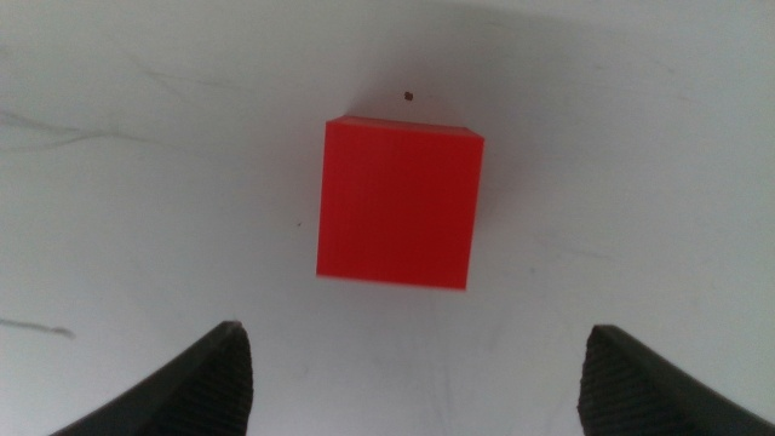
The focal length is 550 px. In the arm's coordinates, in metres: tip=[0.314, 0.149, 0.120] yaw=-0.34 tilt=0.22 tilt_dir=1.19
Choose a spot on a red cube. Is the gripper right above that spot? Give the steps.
Red cube: at (402, 167)
Going straight down, the gripper lands at: (399, 267)
Error right in the picture ≈ -0.001 m
Error up in the picture ≈ 0.042 m
Picture right, in the arm's axes = (cos(yaw), sin(yaw)) = (cos(-0.34), sin(-0.34)) = (0.943, -0.333)
Picture up, in the arm's axes = (-sin(yaw), cos(yaw)) = (0.333, 0.943)
Move = error right * picture right + error up * picture up = -0.001 * (0.943, -0.333) + 0.042 * (0.333, 0.943) = (0.013, 0.040) m
Target = tip + move = (0.314, 0.149) + (0.013, 0.040) = (0.327, 0.189) m
Length of the move = sqrt(0.013^2 + 0.040^2) = 0.042 m
Lined up (within 0.02 m)? 0.042 >= 0.02, so no
